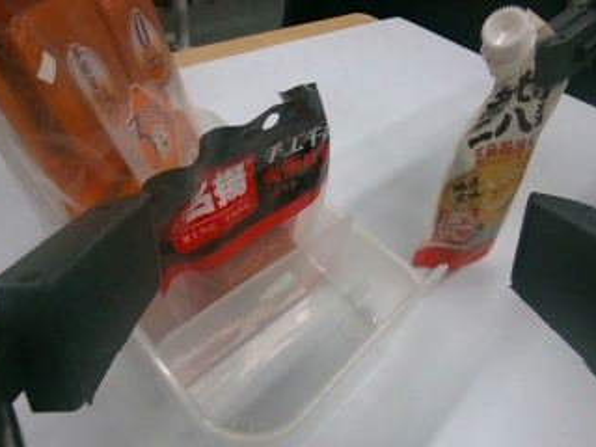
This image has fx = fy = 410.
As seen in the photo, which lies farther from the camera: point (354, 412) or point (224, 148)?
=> point (354, 412)
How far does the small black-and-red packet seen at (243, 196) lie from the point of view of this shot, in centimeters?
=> 17.3
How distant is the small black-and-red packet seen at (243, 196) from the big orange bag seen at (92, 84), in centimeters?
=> 7.9
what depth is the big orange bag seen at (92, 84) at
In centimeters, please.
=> 17.3
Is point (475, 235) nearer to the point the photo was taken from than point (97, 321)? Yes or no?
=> no
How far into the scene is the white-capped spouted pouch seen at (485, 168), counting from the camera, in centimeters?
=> 22.8
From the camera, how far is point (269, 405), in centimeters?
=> 21.8
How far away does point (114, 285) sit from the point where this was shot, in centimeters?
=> 7.5
